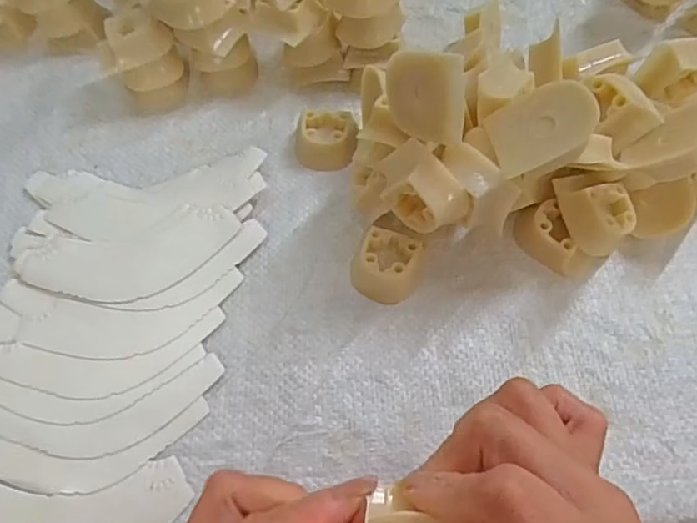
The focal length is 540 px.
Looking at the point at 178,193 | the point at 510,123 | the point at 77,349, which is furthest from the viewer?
the point at 178,193

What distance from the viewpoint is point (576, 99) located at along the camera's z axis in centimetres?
23.7

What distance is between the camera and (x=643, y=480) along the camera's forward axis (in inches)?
10.11

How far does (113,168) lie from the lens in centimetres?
33.9

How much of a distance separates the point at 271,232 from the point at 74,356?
12.3 centimetres

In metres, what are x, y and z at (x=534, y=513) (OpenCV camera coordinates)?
(0.050, 0.068, 0.146)

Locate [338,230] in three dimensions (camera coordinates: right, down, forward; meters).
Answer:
(-0.006, -0.018, 0.317)

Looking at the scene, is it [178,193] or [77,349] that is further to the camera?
[178,193]

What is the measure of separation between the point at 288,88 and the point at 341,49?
45 millimetres

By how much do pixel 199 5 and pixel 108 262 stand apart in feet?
0.53

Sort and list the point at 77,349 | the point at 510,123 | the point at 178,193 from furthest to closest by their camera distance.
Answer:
the point at 178,193
the point at 77,349
the point at 510,123

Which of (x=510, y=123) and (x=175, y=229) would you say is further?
(x=175, y=229)

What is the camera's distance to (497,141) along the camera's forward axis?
257 millimetres

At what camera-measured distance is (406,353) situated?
11.26 inches

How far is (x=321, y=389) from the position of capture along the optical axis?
276 millimetres

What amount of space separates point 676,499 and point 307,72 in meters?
0.32

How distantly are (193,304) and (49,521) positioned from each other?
0.12 metres

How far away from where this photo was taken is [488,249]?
0.31m

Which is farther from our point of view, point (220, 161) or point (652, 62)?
point (220, 161)

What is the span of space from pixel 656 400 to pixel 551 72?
0.17m

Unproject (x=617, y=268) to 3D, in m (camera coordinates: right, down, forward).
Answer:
(0.153, 0.004, 0.307)

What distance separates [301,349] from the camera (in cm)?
28.6

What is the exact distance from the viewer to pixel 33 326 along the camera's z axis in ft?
0.94
